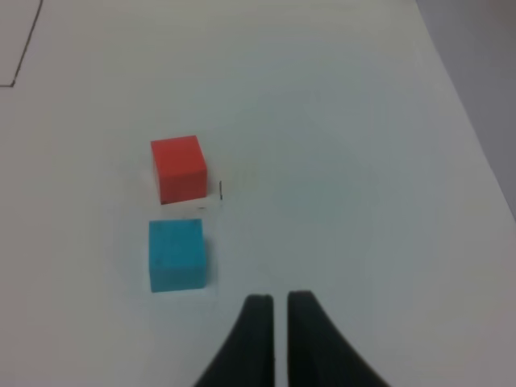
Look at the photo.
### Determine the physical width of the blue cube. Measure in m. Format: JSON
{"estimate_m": 0.040}

